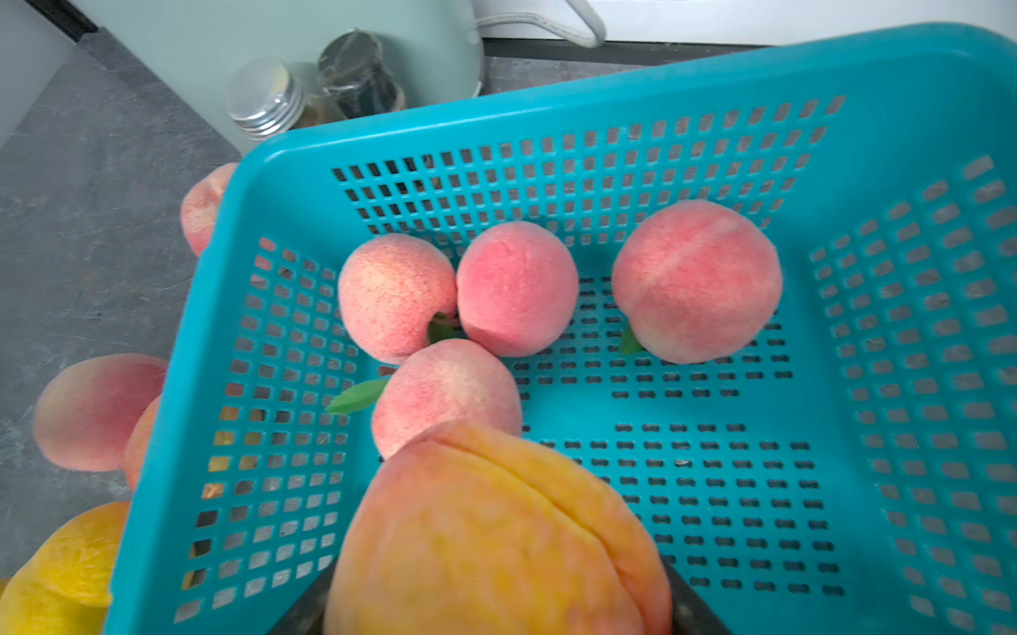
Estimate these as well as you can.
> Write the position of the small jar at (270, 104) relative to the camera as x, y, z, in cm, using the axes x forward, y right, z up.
(18.9, -12.1, 10.5)
